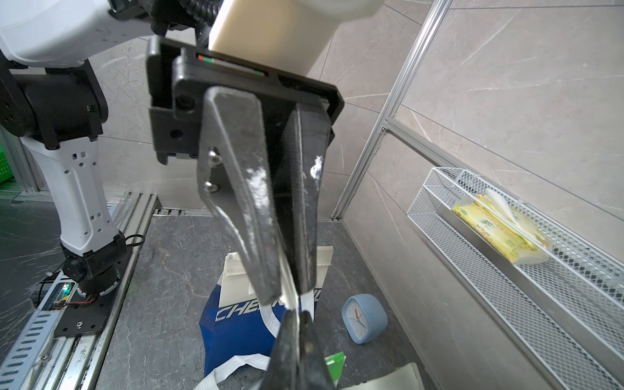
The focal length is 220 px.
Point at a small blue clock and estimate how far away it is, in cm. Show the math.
Pixel: (365, 317)
Edges: (346, 326), (383, 307)
Span in pixels = √((383 − 346)² + (326 − 307)²) = 42 px
Real span ≈ 10.7 cm
Distance from the camera = focal length × real span / span in pixels = 220 × 10.7 / 42 = 56.0 cm
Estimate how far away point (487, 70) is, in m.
0.519
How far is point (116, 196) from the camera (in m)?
0.678
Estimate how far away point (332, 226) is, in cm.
90.8
